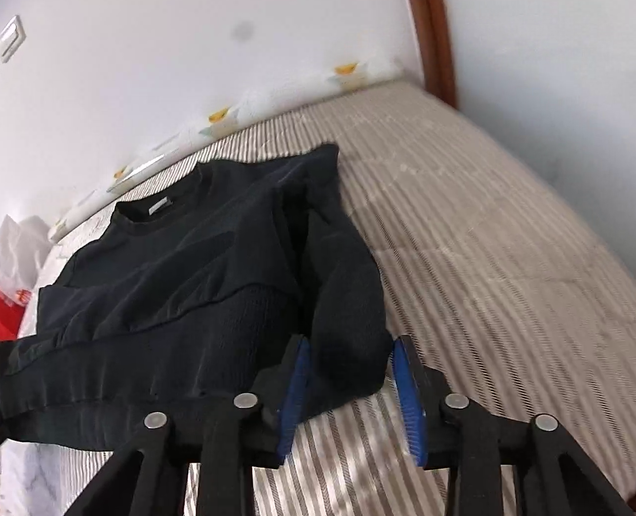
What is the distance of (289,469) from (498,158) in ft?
1.14

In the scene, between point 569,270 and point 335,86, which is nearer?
point 569,270

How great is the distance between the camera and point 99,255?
0.37m

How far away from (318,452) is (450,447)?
0.379ft

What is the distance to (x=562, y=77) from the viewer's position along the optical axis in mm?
246

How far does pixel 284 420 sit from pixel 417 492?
0.11 meters

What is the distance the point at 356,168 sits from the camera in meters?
0.33

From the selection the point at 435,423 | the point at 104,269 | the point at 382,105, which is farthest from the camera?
the point at 382,105

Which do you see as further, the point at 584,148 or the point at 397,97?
the point at 397,97

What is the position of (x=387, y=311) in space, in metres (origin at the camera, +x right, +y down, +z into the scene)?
(0.046, 0.036, 0.200)

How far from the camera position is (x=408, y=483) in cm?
12.4

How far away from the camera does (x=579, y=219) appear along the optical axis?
19.8 cm

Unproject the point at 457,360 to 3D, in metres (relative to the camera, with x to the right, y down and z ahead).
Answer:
(0.083, 0.062, 0.164)

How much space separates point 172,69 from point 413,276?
537 millimetres

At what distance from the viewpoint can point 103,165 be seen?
21.05 inches

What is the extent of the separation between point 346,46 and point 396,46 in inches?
4.04

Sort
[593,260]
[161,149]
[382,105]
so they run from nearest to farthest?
[593,260], [382,105], [161,149]

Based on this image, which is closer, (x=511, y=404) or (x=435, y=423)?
(x=435, y=423)

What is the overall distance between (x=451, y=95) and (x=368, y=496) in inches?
25.49

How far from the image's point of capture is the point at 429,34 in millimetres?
441

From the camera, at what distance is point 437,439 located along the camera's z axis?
63 millimetres

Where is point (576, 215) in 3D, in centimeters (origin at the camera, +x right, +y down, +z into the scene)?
(23.0, -4.0, 20.1)

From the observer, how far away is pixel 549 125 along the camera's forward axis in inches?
12.44
